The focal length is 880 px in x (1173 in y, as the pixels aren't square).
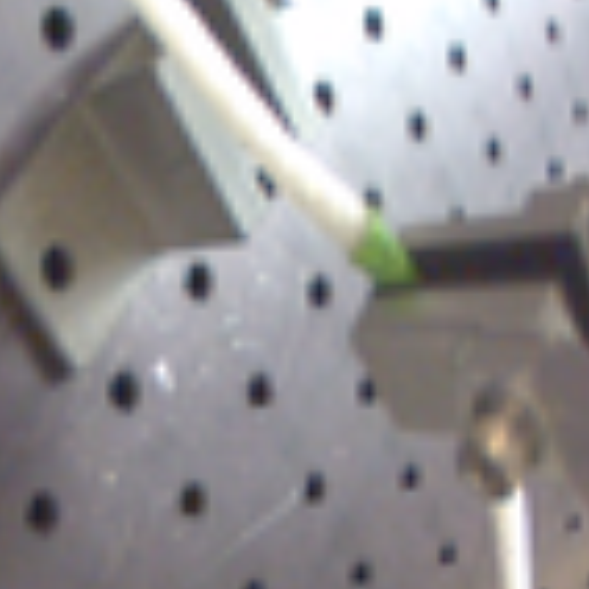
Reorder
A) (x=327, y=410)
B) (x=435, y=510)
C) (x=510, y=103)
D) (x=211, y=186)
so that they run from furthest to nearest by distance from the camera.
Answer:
(x=510, y=103) > (x=435, y=510) > (x=327, y=410) > (x=211, y=186)

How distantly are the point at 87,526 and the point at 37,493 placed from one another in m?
0.011

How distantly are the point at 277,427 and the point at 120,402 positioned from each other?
3.8 cm

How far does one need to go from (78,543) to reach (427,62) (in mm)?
135

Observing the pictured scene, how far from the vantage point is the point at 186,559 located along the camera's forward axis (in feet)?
0.605

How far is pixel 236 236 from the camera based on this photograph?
0.520 feet

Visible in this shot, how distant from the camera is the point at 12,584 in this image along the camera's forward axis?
0.516ft

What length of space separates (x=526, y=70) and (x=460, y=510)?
0.346 ft

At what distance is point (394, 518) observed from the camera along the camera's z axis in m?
0.228

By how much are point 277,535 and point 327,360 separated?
1.33 inches

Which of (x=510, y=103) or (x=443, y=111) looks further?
(x=510, y=103)

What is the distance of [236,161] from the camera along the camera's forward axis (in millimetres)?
156

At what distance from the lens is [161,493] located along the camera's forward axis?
0.591ft

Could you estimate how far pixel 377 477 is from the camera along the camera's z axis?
0.224 m

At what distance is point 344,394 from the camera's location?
0.705 ft

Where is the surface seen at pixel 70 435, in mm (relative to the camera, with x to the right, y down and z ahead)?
(-44, 21, 166)

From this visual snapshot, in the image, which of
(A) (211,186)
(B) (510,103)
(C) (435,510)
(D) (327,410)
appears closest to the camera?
(A) (211,186)

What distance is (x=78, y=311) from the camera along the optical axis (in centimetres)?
16.2

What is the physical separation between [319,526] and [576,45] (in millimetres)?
163

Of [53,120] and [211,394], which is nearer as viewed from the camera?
[53,120]

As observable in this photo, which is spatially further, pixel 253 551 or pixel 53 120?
pixel 253 551

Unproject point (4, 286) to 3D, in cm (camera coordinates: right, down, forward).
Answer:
(-5.4, -0.1, 15.6)

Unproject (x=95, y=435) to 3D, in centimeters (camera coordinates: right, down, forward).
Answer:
(-3.9, 2.1, 16.9)
